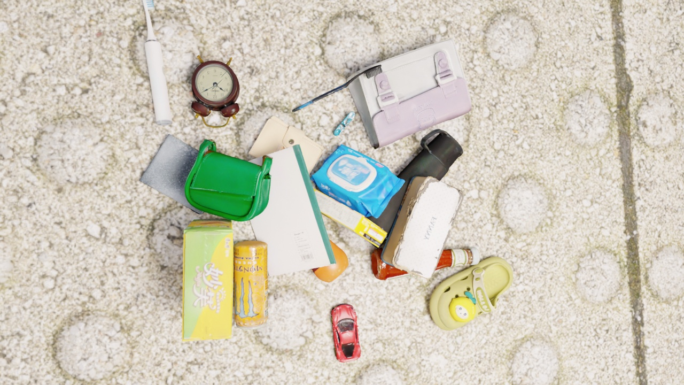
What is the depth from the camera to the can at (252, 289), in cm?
85.3
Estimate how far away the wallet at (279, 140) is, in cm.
88.7
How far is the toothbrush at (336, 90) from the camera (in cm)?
85.3
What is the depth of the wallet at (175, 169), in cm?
85.5
